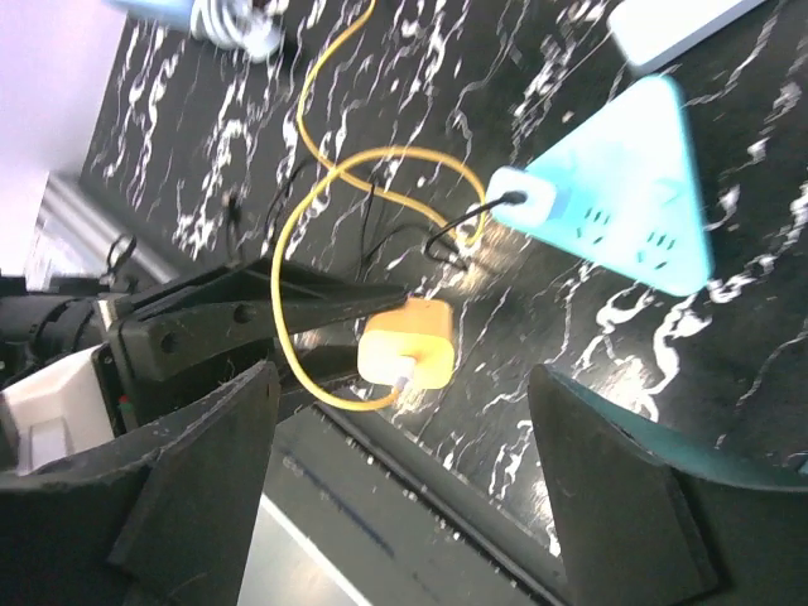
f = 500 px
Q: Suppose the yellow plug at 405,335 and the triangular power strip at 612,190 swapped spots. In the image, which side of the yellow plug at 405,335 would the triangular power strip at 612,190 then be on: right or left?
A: Left
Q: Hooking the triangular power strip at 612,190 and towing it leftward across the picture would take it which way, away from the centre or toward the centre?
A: Toward the centre
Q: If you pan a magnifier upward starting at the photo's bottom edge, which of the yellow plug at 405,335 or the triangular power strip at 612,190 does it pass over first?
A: The yellow plug
